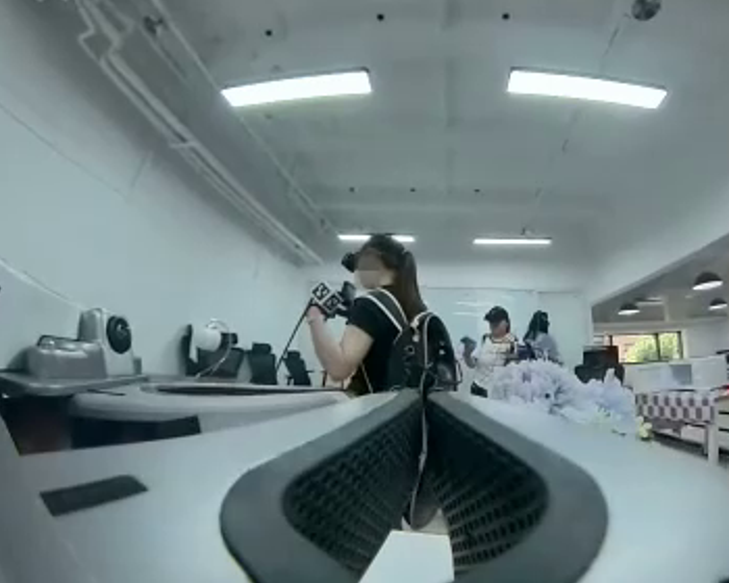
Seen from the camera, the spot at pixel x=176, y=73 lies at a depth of 2568 millimeters.
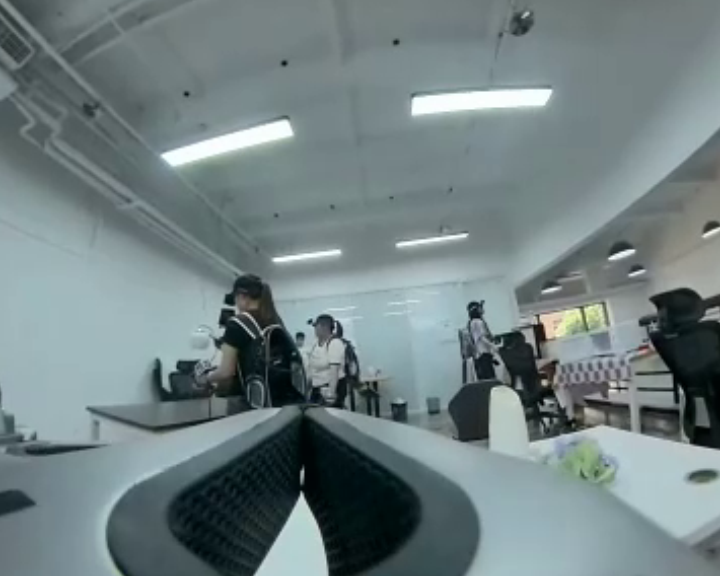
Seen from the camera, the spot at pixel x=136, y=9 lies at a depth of 1347 millimeters.
